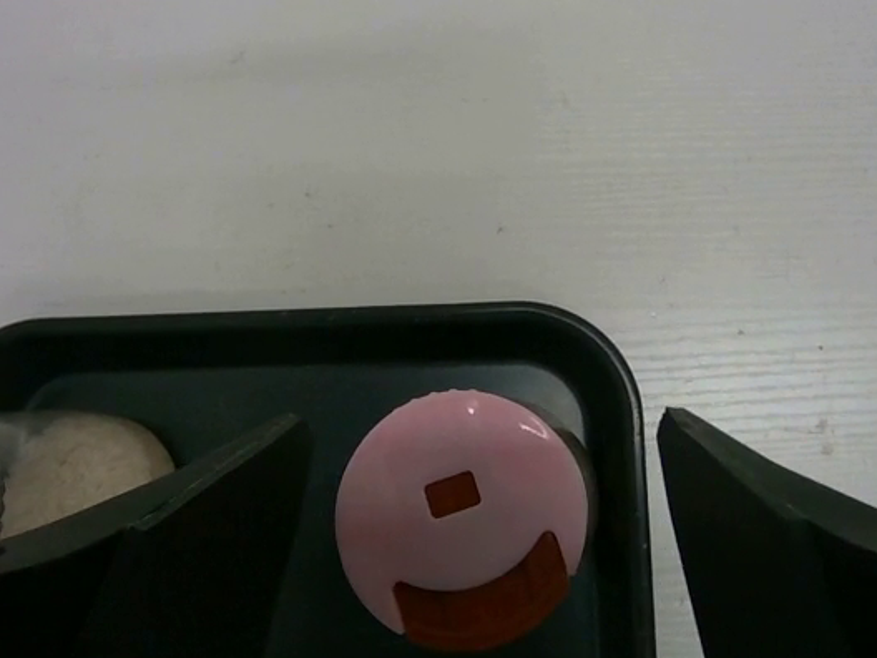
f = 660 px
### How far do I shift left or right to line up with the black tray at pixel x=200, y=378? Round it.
Roughly 4 inches left.

